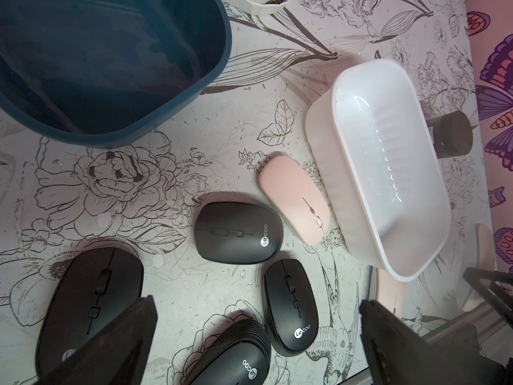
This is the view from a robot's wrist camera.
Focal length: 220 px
- Determine the length of the pink mouse. (in mm)
- 107 mm.
- What's the range from the camera to the white plastic tub at column 365, row 126 (mm)?
- 337 mm.
- Give me the depth of the pink mouse. (in mm)
- 248 mm.
